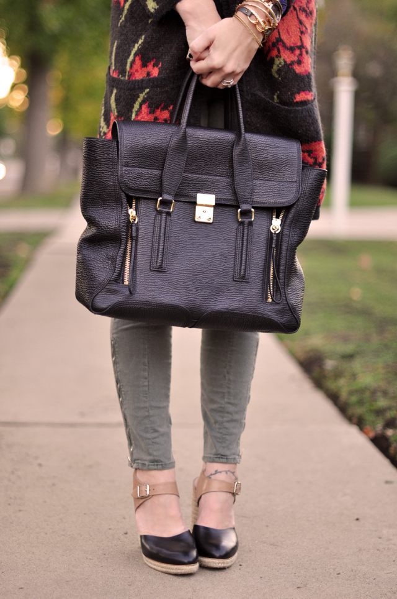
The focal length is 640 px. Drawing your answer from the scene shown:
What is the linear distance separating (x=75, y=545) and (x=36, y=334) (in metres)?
2.24

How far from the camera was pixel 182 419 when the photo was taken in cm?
267

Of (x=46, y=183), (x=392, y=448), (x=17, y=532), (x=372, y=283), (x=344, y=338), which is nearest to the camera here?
(x=17, y=532)

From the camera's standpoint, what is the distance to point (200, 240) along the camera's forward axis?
1.50 meters

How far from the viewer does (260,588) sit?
155cm

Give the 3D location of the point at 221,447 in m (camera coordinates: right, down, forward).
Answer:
(0.06, 0.40, 1.75)

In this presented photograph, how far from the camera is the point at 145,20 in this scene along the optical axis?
62.9 inches

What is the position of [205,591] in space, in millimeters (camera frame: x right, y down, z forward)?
(16, 698, 1543)

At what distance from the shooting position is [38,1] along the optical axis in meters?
11.6

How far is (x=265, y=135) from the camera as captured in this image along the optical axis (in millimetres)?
1566

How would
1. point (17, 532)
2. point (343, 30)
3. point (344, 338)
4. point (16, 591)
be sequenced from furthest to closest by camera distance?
1. point (343, 30)
2. point (344, 338)
3. point (17, 532)
4. point (16, 591)

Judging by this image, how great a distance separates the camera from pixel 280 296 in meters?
1.52

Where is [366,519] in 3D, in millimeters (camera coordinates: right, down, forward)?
(498, 648, 1903)

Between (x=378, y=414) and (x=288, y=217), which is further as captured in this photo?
(x=378, y=414)

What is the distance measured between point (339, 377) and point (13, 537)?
1.84 m

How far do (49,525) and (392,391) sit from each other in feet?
5.48

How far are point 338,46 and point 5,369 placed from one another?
904 inches

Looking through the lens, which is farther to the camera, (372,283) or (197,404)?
(372,283)

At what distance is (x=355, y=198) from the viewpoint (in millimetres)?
17562

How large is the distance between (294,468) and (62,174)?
30.4 m

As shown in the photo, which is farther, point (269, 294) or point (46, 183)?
point (46, 183)

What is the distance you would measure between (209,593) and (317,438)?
106 cm

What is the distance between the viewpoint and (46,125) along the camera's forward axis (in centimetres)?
1773
